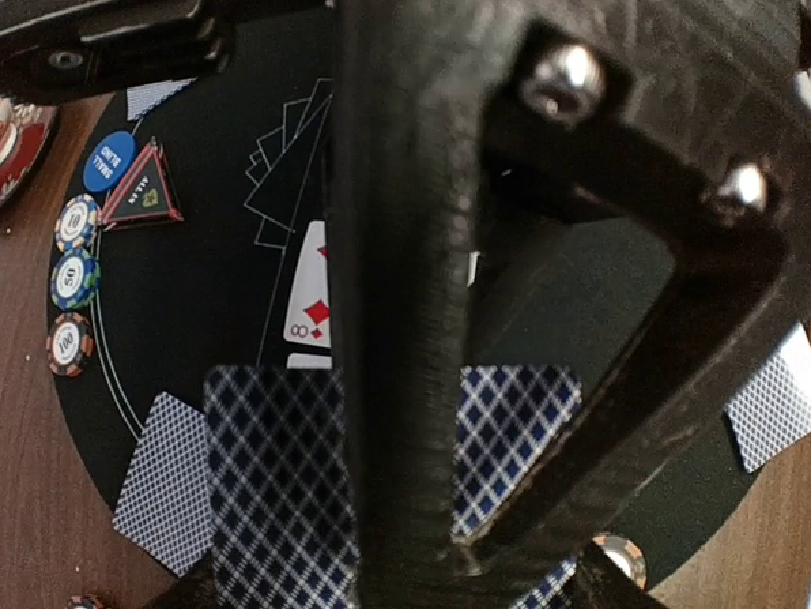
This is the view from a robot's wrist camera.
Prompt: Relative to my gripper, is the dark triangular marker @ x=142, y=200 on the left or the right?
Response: The dark triangular marker @ x=142, y=200? left.

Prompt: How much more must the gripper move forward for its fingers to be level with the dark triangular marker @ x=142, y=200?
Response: Estimated 0.183 m.

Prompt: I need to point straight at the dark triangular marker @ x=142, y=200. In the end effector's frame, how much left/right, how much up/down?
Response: The gripper should go 0.161 m left and 0.038 m up.

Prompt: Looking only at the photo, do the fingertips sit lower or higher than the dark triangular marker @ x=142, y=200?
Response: The fingertips are lower in the photo.

